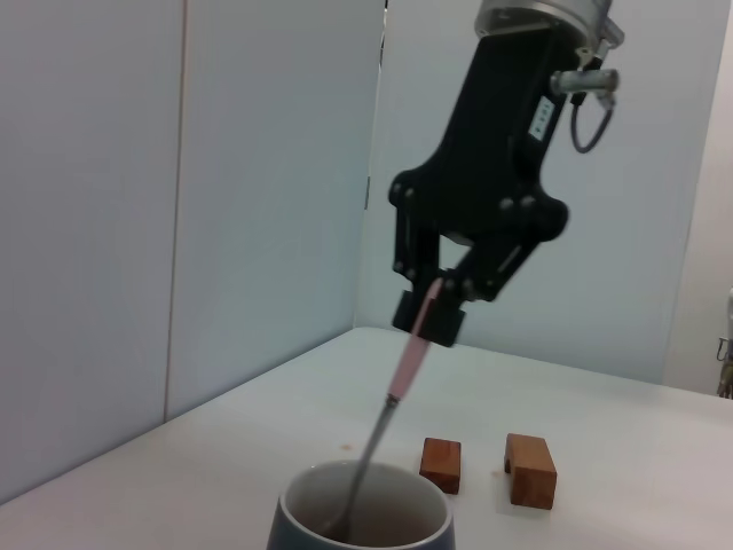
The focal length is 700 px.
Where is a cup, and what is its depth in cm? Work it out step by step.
Location: (401, 510)
Edges: (277, 505), (448, 505)
Apparent size = 448 - 277 = 171 px
Real size: about 7.7 cm
Depth = focal length * real size / apparent size = 700 * 7.7 / 171 = 31.5 cm
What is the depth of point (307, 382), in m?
0.716
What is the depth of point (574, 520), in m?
0.490
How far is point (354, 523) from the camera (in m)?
0.345
